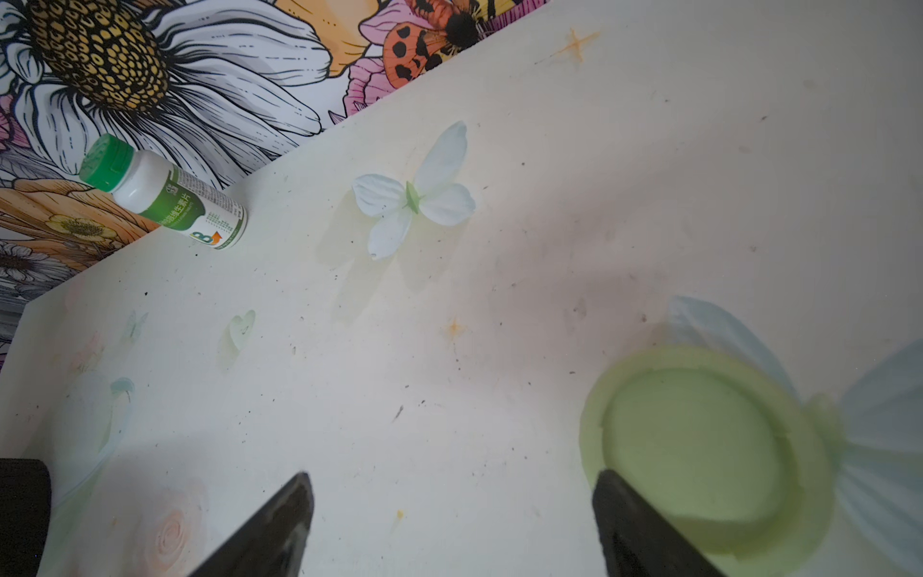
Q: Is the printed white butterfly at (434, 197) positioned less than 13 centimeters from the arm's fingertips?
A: no
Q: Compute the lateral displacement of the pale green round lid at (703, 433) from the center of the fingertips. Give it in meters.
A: From here, 0.102 meters to the right.
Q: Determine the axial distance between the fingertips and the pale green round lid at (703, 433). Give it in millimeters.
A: 34 millimeters along the approach axis.
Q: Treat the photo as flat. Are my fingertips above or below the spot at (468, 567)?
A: In the photo, the fingertips are above the spot at (468, 567).
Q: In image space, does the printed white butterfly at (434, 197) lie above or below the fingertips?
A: The printed white butterfly at (434, 197) appears above the fingertips in the picture.
